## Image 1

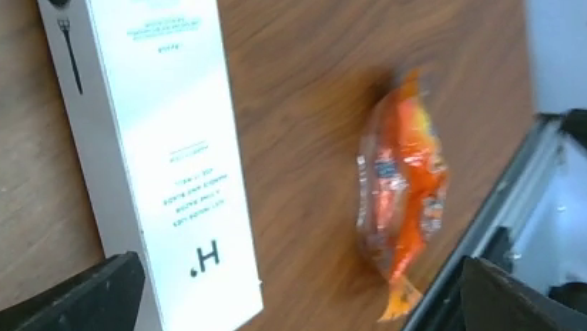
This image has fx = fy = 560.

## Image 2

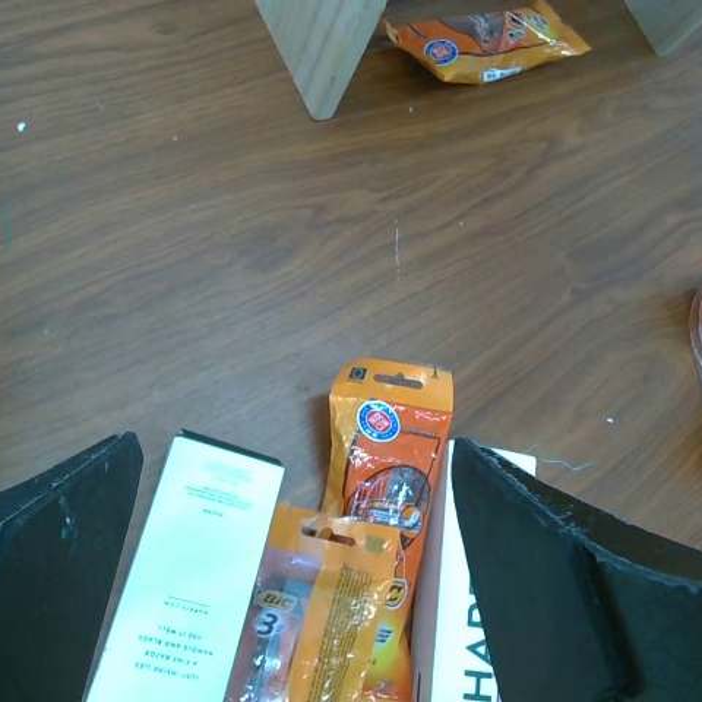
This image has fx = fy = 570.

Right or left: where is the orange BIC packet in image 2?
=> right
